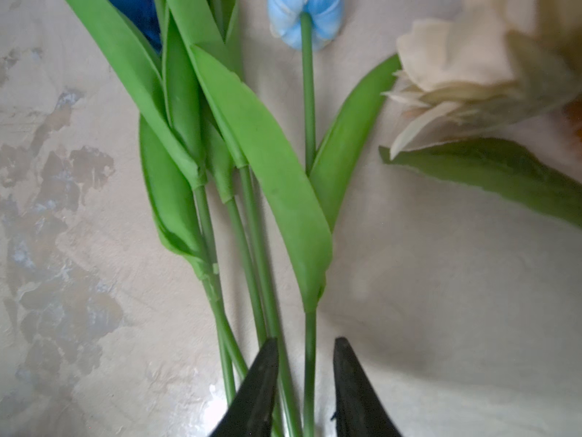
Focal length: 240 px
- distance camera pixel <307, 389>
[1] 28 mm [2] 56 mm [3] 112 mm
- 3
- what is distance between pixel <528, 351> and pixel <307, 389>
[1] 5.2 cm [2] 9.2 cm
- 2
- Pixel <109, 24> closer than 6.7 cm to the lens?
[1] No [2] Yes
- 1
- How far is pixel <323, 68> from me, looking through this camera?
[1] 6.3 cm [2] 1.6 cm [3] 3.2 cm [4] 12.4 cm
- 4
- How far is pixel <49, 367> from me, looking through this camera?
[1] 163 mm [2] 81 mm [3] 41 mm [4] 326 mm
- 1
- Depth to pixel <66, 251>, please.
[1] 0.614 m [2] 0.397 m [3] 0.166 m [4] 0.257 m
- 3
